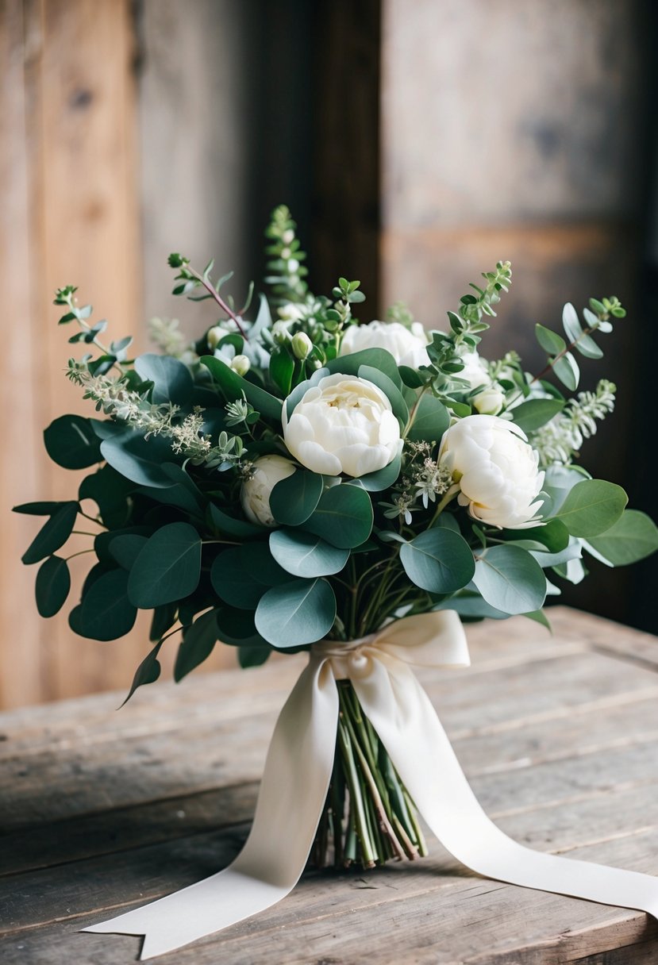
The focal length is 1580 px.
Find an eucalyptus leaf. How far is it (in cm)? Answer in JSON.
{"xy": [295, 612], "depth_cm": 103.5}
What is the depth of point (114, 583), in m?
1.087
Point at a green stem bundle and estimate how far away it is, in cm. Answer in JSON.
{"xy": [363, 798], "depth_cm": 113.6}
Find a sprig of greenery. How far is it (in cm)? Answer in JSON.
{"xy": [285, 259], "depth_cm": 122.3}
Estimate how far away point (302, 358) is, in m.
1.064
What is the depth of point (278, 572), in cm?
103.8
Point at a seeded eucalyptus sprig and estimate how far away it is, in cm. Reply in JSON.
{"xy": [464, 336], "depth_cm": 102.9}
